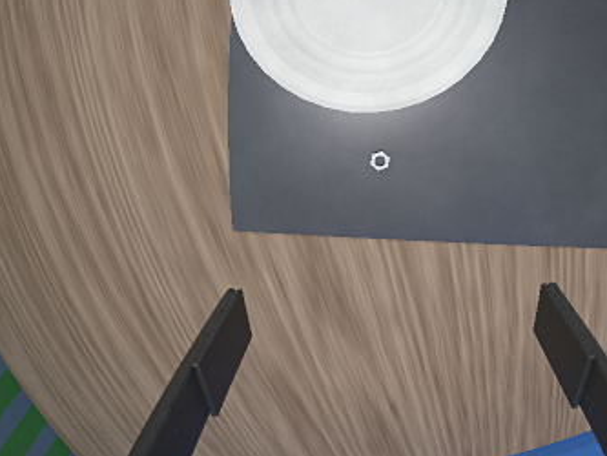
What depth would a depth sensor at the camera report for the nut located at (383, 165)? Answer in a sentence. -> The camera is 22 centimeters from the nut located at (383, 165).
Please determine whether the spot at (398, 8) is closer to the camera than the spot at (270, 146). (Y/N) -> Y
Work out how far the spot at (195, 208) is from the camera's viewpoint. Tell me briefly. -> Looks like 26 centimeters.
Is the spot at (352, 134) or is the spot at (467, 24) the farther one from the camera? Answer in a sentence. -> The spot at (352, 134) is deeper.
